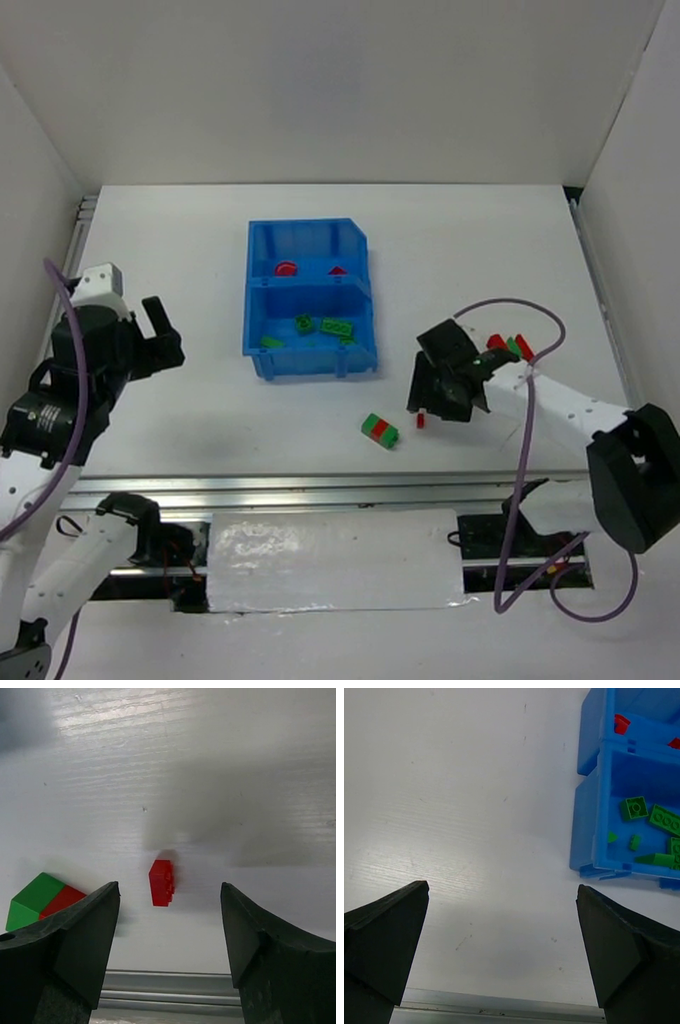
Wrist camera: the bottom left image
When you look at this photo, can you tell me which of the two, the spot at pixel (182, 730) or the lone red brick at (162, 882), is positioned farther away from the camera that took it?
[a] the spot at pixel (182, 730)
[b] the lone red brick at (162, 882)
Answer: [b] the lone red brick at (162, 882)
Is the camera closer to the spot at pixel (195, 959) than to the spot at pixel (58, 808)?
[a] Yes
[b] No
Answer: [b] No
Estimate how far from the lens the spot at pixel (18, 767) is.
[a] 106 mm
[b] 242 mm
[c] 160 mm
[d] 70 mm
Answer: [c] 160 mm
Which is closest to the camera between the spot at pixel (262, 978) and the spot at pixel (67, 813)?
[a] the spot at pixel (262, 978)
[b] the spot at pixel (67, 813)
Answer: [a] the spot at pixel (262, 978)
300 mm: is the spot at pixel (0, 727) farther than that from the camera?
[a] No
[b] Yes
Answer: [a] No
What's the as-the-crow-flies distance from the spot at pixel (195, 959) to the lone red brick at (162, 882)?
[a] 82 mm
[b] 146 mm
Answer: [a] 82 mm
